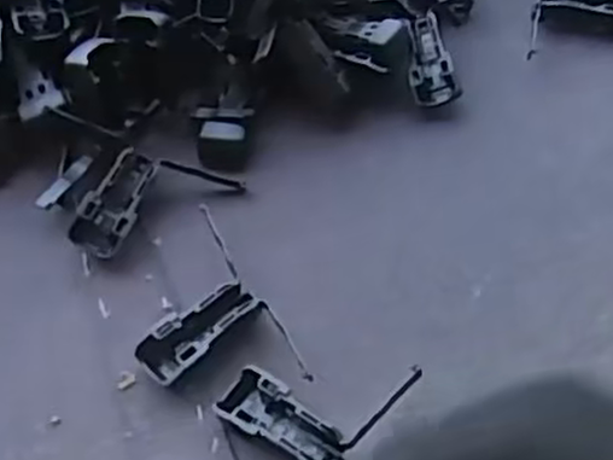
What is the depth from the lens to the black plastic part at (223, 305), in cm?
31.7
